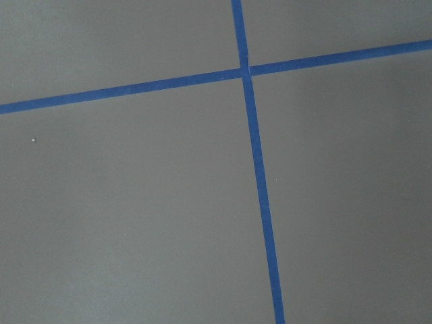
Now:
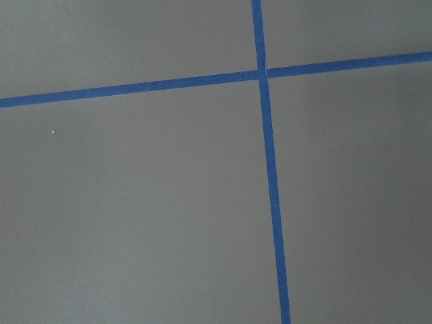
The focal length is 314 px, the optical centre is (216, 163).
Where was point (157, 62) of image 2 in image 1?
[137, 64]
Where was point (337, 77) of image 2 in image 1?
[323, 72]
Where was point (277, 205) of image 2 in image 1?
[267, 206]
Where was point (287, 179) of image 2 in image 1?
[276, 179]
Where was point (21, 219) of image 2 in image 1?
[6, 230]
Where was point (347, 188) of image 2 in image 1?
[337, 186]
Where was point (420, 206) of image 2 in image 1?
[413, 202]
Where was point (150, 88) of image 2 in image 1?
[131, 91]
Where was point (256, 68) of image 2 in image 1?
[238, 66]
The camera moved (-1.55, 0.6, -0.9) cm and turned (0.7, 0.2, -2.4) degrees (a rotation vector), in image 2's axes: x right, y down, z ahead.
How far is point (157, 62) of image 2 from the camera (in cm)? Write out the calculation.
Match in image 1: (137, 64)
Lens distortion: small
Corrected for the turn = (137, 64) rotated by (-0.7, -0.2, 2.4) degrees = (140, 65)
Disparity in x = 140 - 157 = -17 px
Pixels from centre = 140 - 216 = -76 px
Depth = (focal length × move right - pixels from centre × move ahead) / disparity = (314 × (-1.55) - (-76) × (-0.9)) / (-17) = (-486.7 - 68.4) / (-17) = -555.1 / (-17) = 32.7 cm
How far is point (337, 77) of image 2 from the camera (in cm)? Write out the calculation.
Match in image 1: (323, 72)
Lens distortion: small
Corrected for the turn = (323, 72) rotated by (-0.7, -0.2, 2.4) degrees = (325, 81)
Disparity in x = 325 - 337 = -12 px
Pixels from centre = 325 - 216 = 109 px
Depth = (focal length × move right - pixels from centre × move ahead) / disparity = (314 × (-1.55) - 109 × (-0.9)) / (-12) = (-486.7 - (-98.1)) / (-12) = -388.6 / (-12) = 32.4 cm
